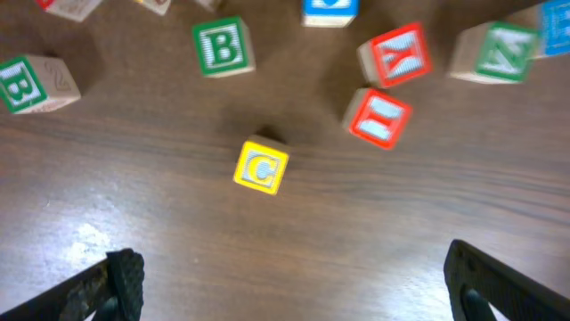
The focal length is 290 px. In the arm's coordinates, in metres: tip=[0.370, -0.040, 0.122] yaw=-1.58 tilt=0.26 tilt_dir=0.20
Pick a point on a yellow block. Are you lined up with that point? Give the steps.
Yellow block: pixel (262, 163)
Where the gripper would land: (293, 170)
Error right in the image ≈ -0.019 m
Error up in the image ≈ 0.012 m
Image right, in the arm's axes = (cos(yaw), sin(yaw)) = (cos(-1.58), sin(-1.58)) = (-0.009, -1.000)
Image up, in the arm's axes = (-sin(yaw), cos(yaw)) = (1.000, -0.009)
Move = error right · image right + error up · image up = -0.019 · (-0.009, -1.000) + 0.012 · (1.000, -0.009) = (0.012, 0.019) m
Target = tip + move = (0.370, -0.040) + (0.012, 0.019) = (0.382, -0.021) m
Length of the move = √(0.012² + 0.019²) = 0.022 m
Lined up (within 0.02 m)? 0.022 ≥ 0.02, so no
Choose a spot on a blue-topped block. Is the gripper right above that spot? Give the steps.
Blue-topped block: pixel (323, 14)
Where the gripper would land: (293, 170)
Error right in the image ≈ 0.017 m
Error up in the image ≈ 0.102 m
Image right, in the arm's axes = (cos(yaw), sin(yaw)) = (cos(-1.58), sin(-1.58)) = (-0.009, -1.000)
Image up, in the arm's axes = (-sin(yaw), cos(yaw)) = (1.000, -0.009)
Move = error right · image right + error up · image up = 0.017 · (-0.009, -1.000) + 0.102 · (1.000, -0.009) = (0.102, -0.018) m
Target = tip + move = (0.370, -0.040) + (0.102, -0.018) = (0.472, -0.058) m
Length of the move = √(0.102² + (-0.018)²) = 0.104 m
Lined up (within 0.02 m)? 0.104 ≥ 0.02, so no
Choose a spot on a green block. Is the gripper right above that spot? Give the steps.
Green block: pixel (223, 41)
Where the gripper would land: (293, 170)
Error right in the image ≈ -0.043 m
Error up in the image ≈ 0.088 m
Image right, in the arm's axes = (cos(yaw), sin(yaw)) = (cos(-1.58), sin(-1.58)) = (-0.009, -1.000)
Image up, in the arm's axes = (-sin(yaw), cos(yaw)) = (1.000, -0.009)
Move = error right · image right + error up · image up = -0.043 · (-0.009, -1.000) + 0.088 · (1.000, -0.009) = (0.088, 0.042) m
Target = tip + move = (0.370, -0.040) + (0.088, 0.042) = (0.458, 0.002) m
Length of the move = √(0.088² + 0.042²) = 0.098 m
Lined up (within 0.02 m)? 0.098 ≥ 0.02, so no
